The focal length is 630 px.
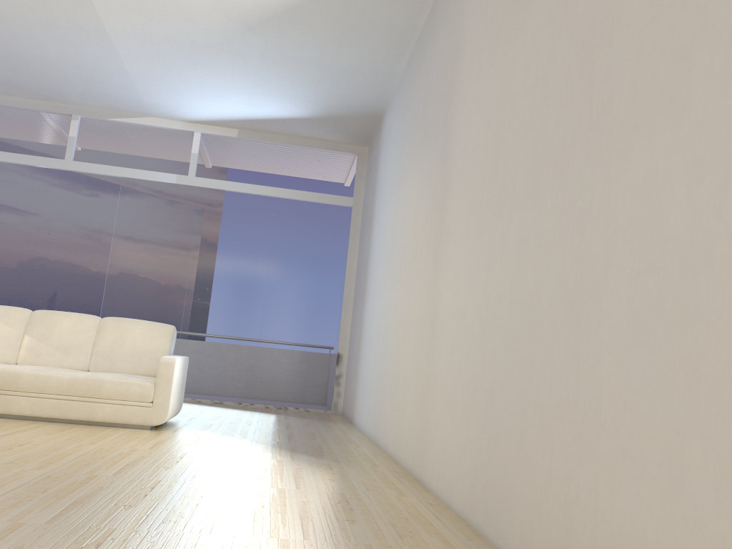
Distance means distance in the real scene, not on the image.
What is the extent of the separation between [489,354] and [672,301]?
4.26 ft

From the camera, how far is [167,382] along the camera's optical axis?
489cm

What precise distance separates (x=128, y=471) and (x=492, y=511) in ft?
6.03

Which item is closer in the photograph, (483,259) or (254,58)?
(483,259)

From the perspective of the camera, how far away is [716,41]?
1458mm

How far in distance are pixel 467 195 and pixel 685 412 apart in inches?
83.7

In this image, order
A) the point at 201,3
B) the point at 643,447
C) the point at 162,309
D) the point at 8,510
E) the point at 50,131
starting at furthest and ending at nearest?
the point at 50,131 → the point at 162,309 → the point at 201,3 → the point at 8,510 → the point at 643,447

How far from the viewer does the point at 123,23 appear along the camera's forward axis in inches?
233

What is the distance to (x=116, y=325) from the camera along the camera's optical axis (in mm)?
5519

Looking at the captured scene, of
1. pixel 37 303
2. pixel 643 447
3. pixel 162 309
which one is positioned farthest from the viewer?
pixel 37 303

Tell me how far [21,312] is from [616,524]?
17.3 feet

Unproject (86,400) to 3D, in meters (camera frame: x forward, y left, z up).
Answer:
(4.79, 2.11, -0.95)

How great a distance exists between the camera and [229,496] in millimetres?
2864

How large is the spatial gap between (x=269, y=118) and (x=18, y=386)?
4.46 m

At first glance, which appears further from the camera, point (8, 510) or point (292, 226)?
point (292, 226)

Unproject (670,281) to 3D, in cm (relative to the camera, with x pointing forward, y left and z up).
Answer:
(153, -73, -2)

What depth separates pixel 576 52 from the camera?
2.22 metres

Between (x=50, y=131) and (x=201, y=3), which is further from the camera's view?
(x=50, y=131)

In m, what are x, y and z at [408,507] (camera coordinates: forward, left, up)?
(3.00, -0.20, -1.10)

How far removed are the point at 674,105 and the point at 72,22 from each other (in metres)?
5.99

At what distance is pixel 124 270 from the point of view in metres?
8.02

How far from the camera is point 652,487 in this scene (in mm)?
1506

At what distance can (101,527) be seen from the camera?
7.21ft
